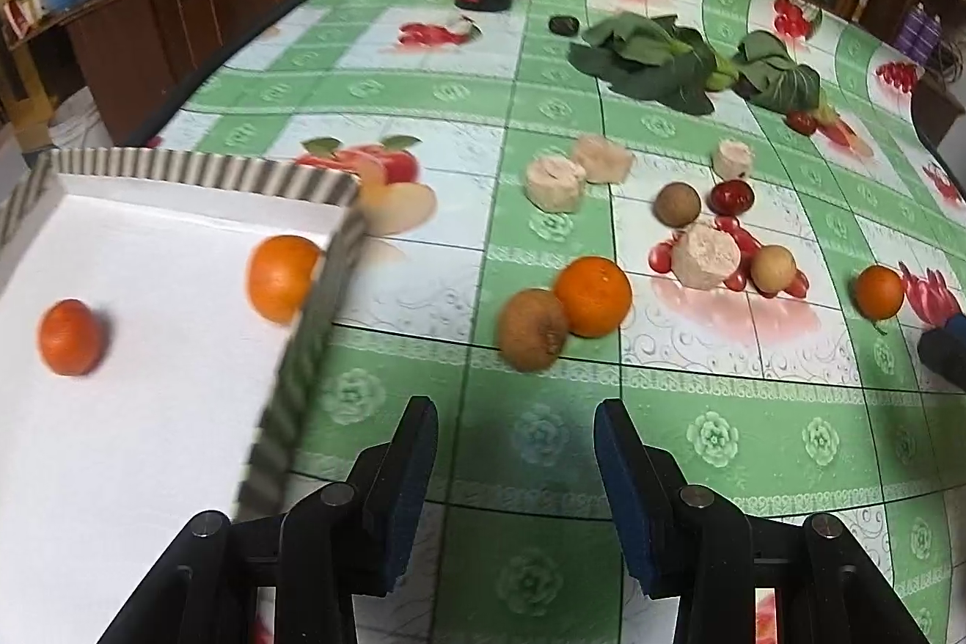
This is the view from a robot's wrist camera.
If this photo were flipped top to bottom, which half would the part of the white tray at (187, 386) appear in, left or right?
left

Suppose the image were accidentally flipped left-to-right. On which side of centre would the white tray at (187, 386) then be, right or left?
right

